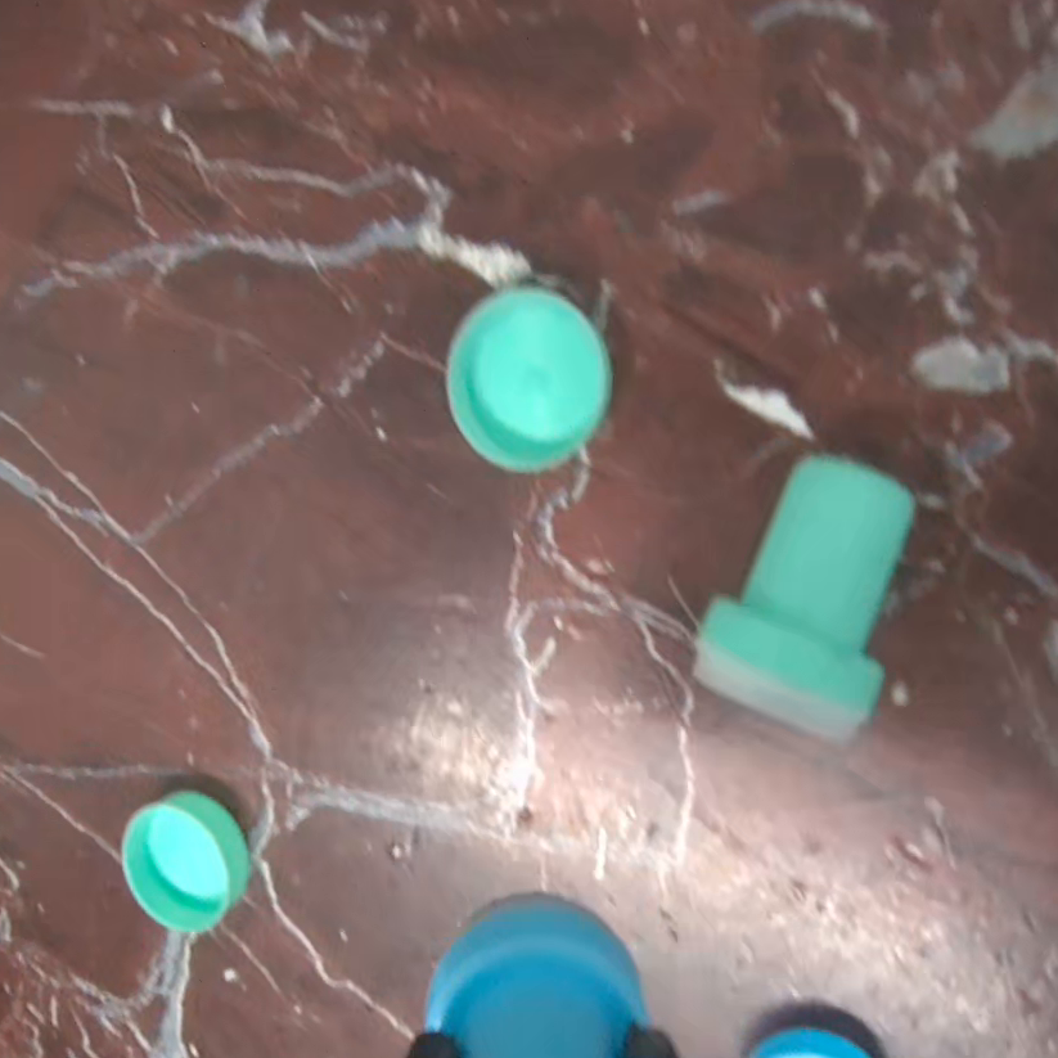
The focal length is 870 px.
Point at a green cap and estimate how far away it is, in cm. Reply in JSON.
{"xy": [532, 376], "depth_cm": 14.3}
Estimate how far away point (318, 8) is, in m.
0.15
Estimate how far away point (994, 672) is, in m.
0.13
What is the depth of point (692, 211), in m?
0.14
